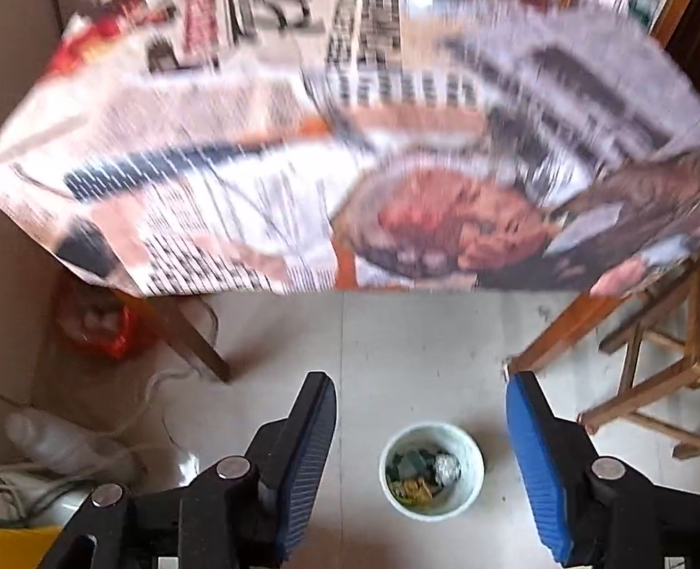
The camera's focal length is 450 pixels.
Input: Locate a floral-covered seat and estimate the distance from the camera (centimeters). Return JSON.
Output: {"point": null, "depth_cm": null}
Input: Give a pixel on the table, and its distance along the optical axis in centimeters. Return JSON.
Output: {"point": [350, 154], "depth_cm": 30.3}
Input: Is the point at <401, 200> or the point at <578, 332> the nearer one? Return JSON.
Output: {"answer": "point at <401, 200>"}
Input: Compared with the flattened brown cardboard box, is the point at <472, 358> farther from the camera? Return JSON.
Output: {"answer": null}
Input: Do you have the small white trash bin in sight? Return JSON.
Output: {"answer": true}
